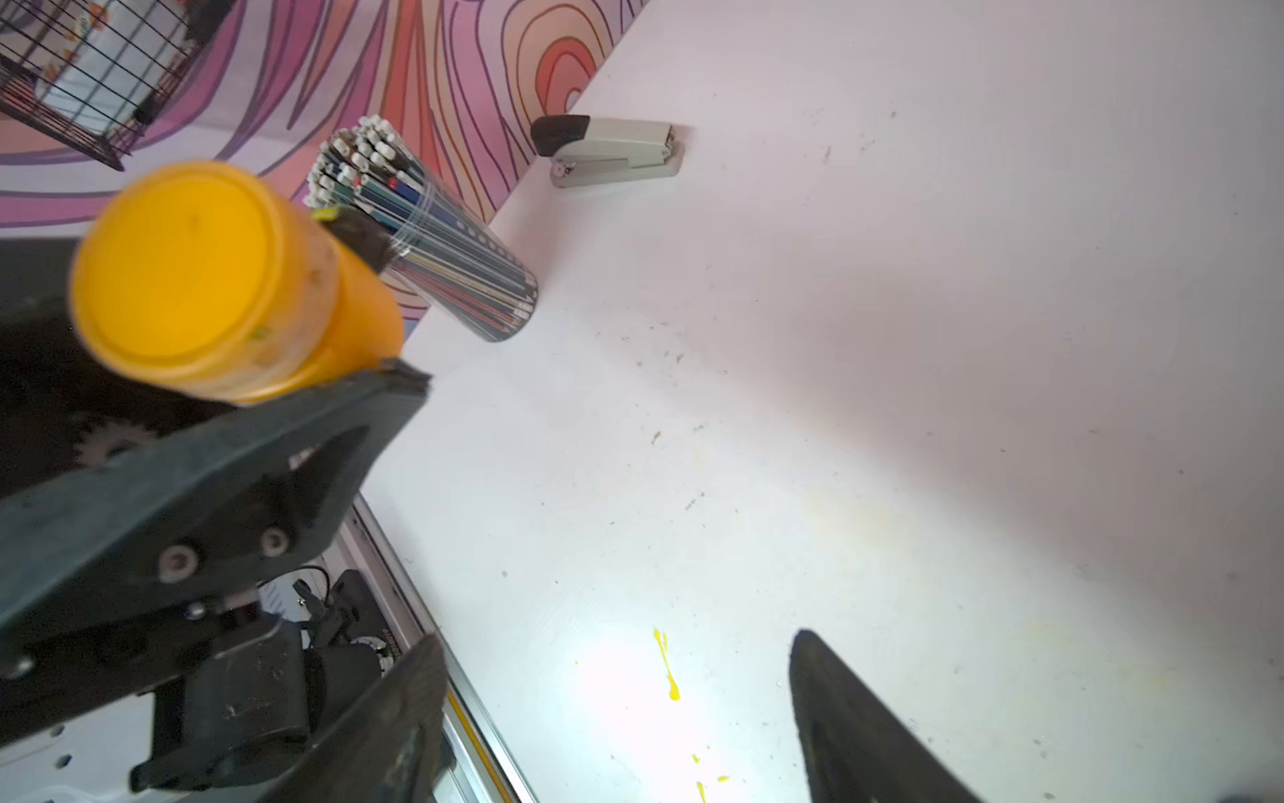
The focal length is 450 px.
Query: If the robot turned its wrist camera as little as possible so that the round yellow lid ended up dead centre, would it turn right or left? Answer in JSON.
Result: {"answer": "left"}
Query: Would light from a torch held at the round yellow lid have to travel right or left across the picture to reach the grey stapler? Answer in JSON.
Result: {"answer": "right"}
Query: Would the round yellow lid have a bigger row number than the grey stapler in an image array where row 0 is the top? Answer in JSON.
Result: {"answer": "yes"}
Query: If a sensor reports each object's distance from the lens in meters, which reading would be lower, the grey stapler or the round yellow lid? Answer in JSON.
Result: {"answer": "the round yellow lid"}
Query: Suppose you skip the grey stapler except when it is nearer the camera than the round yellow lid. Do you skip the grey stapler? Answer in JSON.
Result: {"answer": "yes"}
